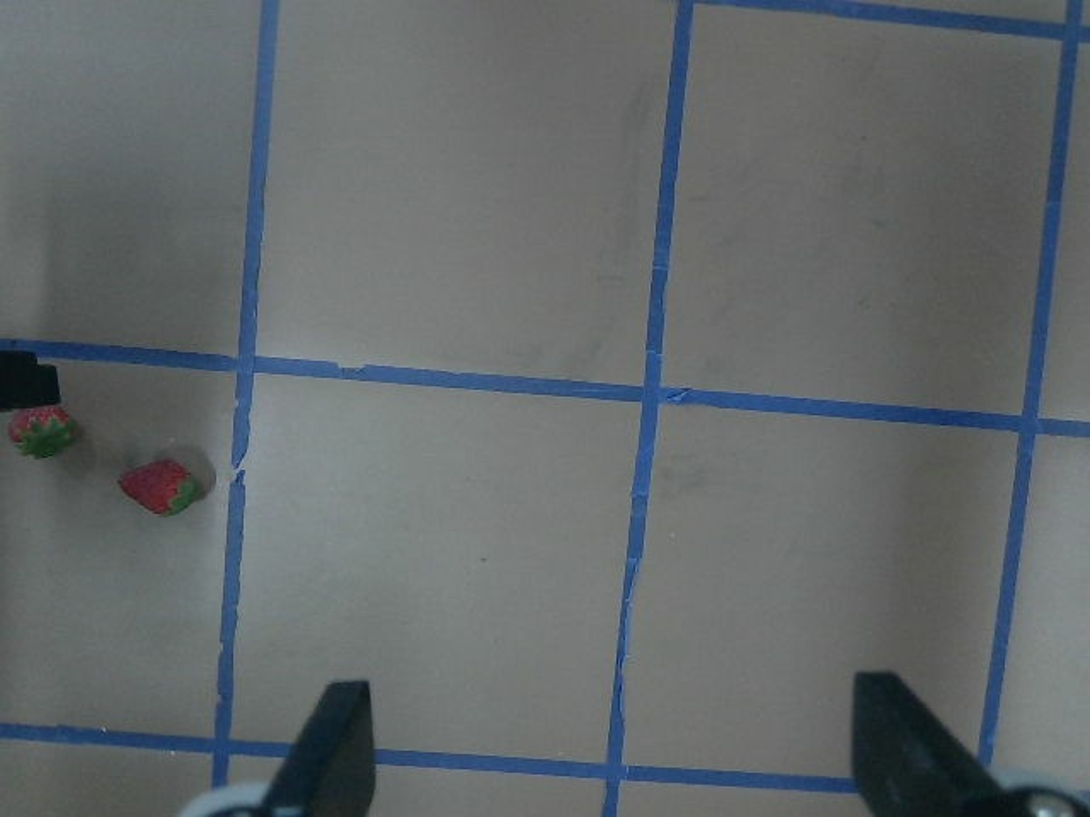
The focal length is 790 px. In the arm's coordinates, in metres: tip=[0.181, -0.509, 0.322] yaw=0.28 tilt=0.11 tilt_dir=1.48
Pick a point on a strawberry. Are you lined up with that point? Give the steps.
Strawberry: pixel (43, 429)
Where the gripper would land: (553, 503)
Error right in the image: about -0.287 m
Error up in the image: about 0.050 m
Image right, in the arm's axes = (cos(yaw), sin(yaw)) = (cos(0.28), sin(0.28)) = (0.961, 0.276)
Image up, in the arm's axes = (-sin(yaw), cos(yaw)) = (-0.276, 0.961)
Move = error right * image right + error up * image up = -0.287 * (0.961, 0.276) + 0.050 * (-0.276, 0.961) = (-0.290, -0.031) m
Goal = tip + move = (0.181, -0.509) + (-0.290, -0.031) = (-0.109, -0.540) m
Length of the move = sqrt((-0.290)^2 + (-0.031)^2) = 0.292 m
Lined up (within 0.02 m)? 0.292 >= 0.02, so no
